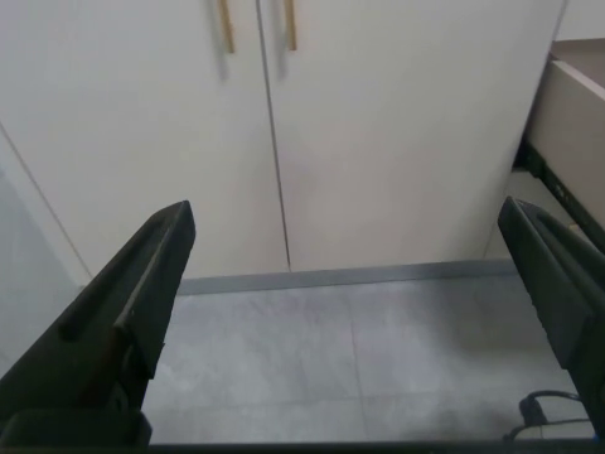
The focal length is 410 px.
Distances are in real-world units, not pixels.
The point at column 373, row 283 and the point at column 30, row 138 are 0.699 m apart.
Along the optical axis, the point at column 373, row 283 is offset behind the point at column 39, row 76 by 0.385 m.
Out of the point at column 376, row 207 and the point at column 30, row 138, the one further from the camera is the point at column 376, row 207.
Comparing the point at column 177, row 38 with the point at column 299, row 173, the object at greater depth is the point at column 299, row 173.
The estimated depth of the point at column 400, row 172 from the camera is 0.687 m.
